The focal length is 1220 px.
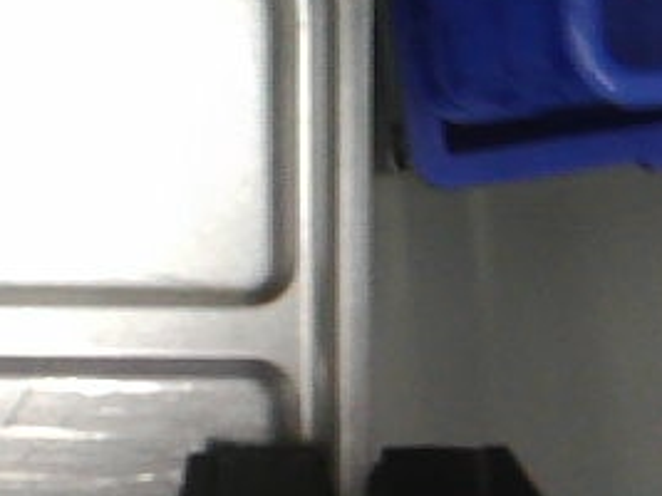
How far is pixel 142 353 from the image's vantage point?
12.6 centimetres

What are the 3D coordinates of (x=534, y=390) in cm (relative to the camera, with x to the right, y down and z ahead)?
(16.4, 11.5, 99.9)

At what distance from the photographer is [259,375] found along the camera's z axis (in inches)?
4.92

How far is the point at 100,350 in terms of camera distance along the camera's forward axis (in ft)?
0.413

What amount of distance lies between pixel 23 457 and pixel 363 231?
0.139 feet

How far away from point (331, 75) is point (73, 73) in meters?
0.026

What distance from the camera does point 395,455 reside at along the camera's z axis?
112 millimetres

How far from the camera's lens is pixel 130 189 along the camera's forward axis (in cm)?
12.3

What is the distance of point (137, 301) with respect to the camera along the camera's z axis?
0.125m

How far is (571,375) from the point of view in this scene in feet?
3.269

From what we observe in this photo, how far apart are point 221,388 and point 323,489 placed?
0.069 feet

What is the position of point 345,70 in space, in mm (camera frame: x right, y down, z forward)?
(1, -18, 124)

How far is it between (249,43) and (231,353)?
3.1 centimetres

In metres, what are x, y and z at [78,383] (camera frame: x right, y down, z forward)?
(-0.026, 0.014, 0.127)

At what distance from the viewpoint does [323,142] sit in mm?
123

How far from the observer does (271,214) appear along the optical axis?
12.3 centimetres
